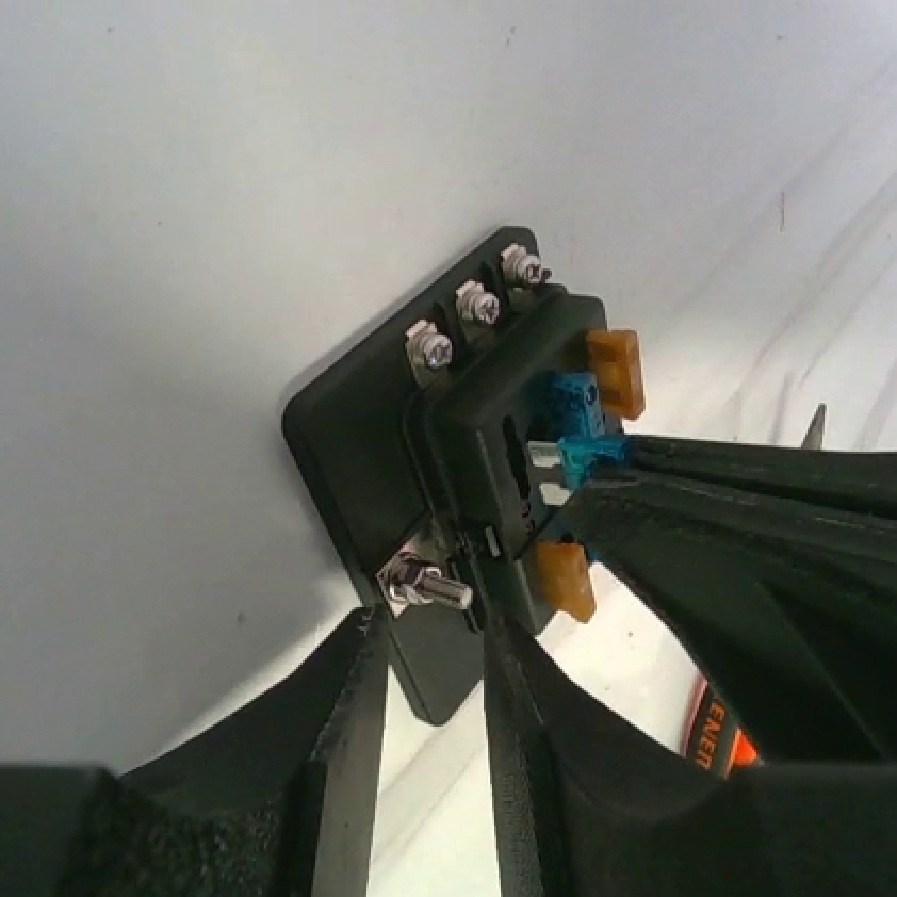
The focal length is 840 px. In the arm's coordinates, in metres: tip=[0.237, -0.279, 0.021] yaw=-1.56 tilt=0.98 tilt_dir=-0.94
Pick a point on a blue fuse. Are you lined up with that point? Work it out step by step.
Blue fuse: pixel (574, 393)
Going straight down, the gripper lands at: (366, 601)
Gap right in the image ≈ 0.034 m
Gap up in the image ≈ 0.036 m
Image right, in the arm's axes = (cos(yaw), sin(yaw)) = (cos(-1.56), sin(-1.56)) = (0.011, -1.000)
Image up, in the arm's axes = (-sin(yaw), cos(yaw)) = (1.000, 0.011)
Move = gap right × image right + gap up × image up = 0.034 × (0.011, -1.000) + 0.036 × (1.000, 0.011) = (0.036, -0.034) m
Target = tip + move = (0.237, -0.279) + (0.036, -0.034) = (0.273, -0.313) m
Distance to move = √(0.036² + (-0.034)²) = 0.050 m
Lined up (within 0.02 m)? 0.050 ≥ 0.02, so no
